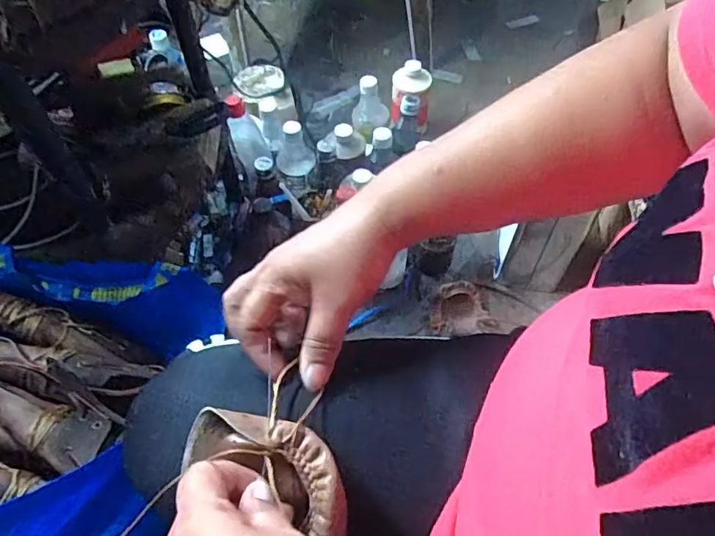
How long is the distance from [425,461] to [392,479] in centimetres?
2.3

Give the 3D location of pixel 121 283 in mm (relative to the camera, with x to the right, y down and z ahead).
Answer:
(-273, 18, 625)

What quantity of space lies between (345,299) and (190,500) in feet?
0.447

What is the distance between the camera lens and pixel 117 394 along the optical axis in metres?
0.585

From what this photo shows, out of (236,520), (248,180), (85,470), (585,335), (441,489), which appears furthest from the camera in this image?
(248,180)

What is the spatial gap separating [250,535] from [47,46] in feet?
2.233

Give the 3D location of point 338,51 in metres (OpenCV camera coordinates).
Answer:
(-0.043, -0.498, 1.241)

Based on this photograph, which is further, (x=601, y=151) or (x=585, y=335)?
(x=601, y=151)

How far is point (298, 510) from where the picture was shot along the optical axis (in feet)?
1.001

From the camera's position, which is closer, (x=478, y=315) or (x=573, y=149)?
(x=573, y=149)

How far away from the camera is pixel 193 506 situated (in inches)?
9.67

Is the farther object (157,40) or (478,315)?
(157,40)

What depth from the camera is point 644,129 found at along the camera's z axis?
0.288 metres

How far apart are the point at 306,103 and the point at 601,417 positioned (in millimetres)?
1088

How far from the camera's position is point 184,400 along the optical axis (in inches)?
14.01

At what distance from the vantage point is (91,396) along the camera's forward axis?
58.4 cm

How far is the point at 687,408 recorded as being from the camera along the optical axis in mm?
151

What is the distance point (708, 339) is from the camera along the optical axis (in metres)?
0.151

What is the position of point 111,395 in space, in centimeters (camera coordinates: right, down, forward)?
(-26.6, 13.8, 58.5)

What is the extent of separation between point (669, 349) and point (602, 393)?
30mm

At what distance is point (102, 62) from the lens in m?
0.713

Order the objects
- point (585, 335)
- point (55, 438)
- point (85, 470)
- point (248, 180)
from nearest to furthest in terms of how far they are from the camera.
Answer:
point (585, 335), point (85, 470), point (55, 438), point (248, 180)

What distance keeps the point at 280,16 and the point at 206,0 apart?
947 millimetres
